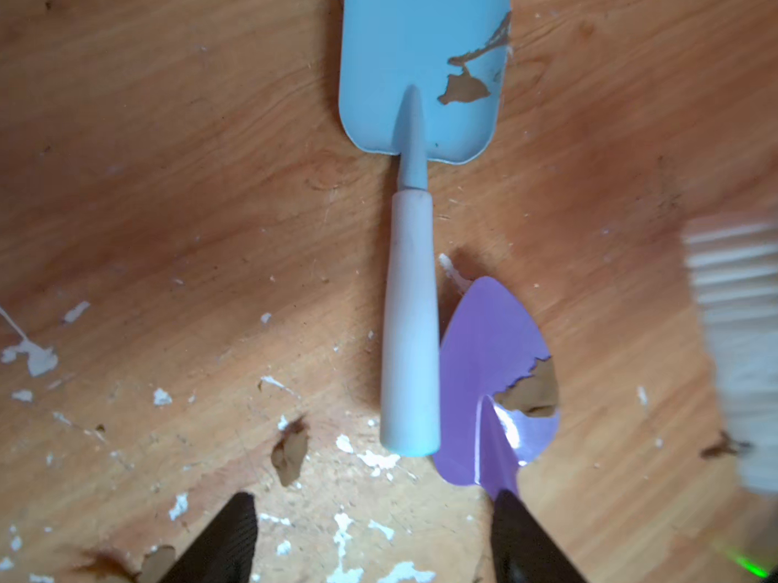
remaining stroke from the fingertips to the light-blue plastic hand trowel located at (425, 32):
4.8 in
jaw tip to the purple trowel located at (492, 349) distance:
4.1 in
tool-frame planar gripper move to the light-blue plastic hand trowel located at (425, 32):
1.0 in right; 4.4 in up
